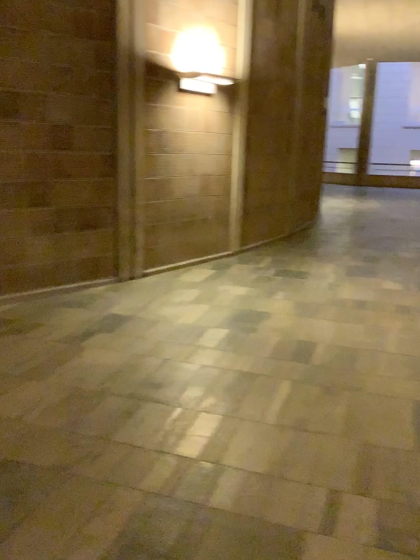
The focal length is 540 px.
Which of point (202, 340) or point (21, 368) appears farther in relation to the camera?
point (202, 340)

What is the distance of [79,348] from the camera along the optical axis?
391cm

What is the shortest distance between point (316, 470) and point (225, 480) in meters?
0.43

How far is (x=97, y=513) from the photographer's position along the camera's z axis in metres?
2.17

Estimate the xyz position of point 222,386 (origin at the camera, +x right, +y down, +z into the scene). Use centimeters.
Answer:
(8, 65, 335)

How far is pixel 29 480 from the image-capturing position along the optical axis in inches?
93.3

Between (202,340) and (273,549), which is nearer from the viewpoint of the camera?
(273,549)

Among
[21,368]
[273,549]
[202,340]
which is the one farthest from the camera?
[202,340]

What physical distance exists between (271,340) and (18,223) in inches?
99.0

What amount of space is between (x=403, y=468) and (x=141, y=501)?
121cm

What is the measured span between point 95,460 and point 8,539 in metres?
0.57

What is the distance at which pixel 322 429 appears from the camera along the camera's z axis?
2868 mm

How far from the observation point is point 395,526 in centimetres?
216

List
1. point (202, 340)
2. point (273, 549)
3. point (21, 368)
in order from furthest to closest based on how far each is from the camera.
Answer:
1. point (202, 340)
2. point (21, 368)
3. point (273, 549)

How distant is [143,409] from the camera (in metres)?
3.04

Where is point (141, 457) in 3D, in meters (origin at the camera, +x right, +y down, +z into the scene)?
(-0.32, 0.83, 2.57)

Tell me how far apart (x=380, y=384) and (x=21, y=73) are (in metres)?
3.84

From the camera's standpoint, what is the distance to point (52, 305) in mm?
4904

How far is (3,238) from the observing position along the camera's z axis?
4.81 meters

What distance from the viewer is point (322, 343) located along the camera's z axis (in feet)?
13.6

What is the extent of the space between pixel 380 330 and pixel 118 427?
8.28 feet

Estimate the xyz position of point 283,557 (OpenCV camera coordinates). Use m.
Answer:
(0.26, 0.99, 1.97)

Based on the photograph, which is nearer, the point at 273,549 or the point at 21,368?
the point at 273,549
